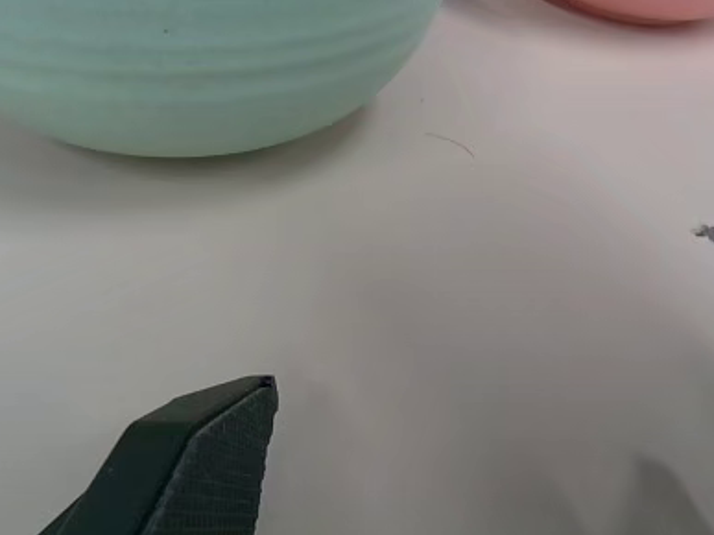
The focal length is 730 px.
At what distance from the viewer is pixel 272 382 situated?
10.4 centimetres

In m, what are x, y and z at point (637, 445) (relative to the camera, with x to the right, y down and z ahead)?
(0.046, 0.029, 0.113)

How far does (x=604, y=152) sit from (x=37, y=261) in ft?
0.437

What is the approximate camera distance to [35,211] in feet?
0.516

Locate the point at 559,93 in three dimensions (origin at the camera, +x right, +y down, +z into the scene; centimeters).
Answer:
(5.9, -5.1, 21.1)

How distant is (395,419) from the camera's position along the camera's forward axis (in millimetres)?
117

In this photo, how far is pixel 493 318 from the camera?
136 mm

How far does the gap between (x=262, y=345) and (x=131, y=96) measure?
0.050m

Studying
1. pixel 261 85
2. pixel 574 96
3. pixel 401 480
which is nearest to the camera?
pixel 401 480

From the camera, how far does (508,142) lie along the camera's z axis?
18.7cm

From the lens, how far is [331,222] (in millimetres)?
158

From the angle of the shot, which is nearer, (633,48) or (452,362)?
(452,362)

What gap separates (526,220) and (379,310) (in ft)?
0.150

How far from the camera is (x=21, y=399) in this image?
0.119 m

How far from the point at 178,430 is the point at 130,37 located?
0.248ft

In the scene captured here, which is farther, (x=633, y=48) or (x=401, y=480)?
(x=633, y=48)

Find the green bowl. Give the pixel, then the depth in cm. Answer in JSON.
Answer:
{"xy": [154, 17], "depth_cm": 12.4}

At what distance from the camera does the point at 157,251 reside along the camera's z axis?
0.148 metres
